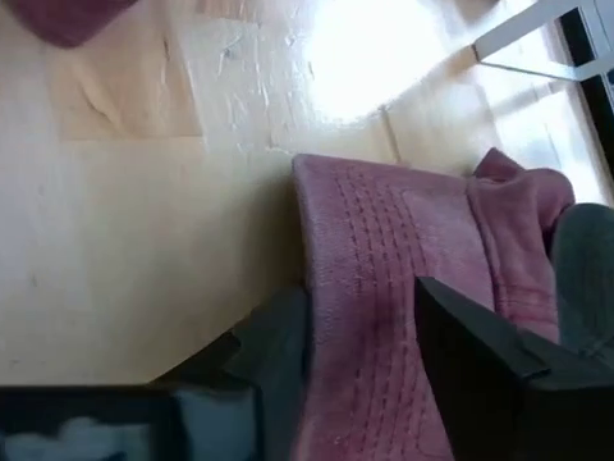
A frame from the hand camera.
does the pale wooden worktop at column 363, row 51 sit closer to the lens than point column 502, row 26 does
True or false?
True.
